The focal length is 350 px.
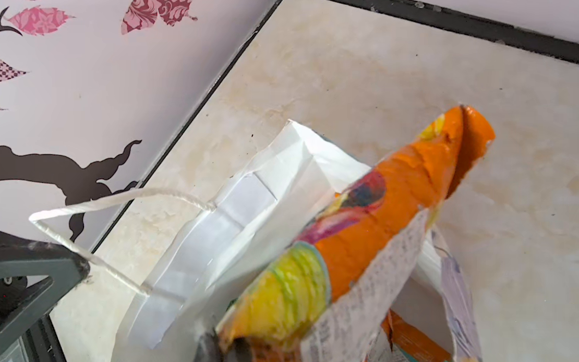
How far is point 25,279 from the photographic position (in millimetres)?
196

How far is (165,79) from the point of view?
23.56 inches

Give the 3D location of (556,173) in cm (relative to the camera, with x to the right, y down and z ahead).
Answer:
(25.9, -1.0, 41.1)

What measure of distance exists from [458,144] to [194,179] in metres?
0.476

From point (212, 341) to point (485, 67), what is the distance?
487 millimetres

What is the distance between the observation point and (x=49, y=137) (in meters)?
0.491

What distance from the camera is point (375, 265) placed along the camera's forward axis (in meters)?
0.110

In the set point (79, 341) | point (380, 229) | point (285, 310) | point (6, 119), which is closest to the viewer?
point (285, 310)

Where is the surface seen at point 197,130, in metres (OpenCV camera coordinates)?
(-0.165, -0.084, 0.597)

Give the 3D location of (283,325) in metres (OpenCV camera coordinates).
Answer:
(-0.003, 0.034, 0.094)

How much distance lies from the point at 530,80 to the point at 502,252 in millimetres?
190

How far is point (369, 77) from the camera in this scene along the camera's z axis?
1.702 ft

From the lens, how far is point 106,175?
60.4 centimetres

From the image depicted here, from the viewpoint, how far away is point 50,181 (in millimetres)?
529

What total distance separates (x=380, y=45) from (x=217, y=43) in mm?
298

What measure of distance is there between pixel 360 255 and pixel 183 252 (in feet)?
0.517

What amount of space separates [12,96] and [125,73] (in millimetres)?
172

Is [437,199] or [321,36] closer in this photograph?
[437,199]

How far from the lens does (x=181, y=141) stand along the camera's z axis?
0.602 meters

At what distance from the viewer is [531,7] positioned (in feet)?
1.529

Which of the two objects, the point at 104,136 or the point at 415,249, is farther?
the point at 104,136

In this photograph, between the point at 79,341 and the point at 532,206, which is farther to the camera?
the point at 79,341

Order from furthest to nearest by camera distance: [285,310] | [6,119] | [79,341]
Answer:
[79,341]
[6,119]
[285,310]
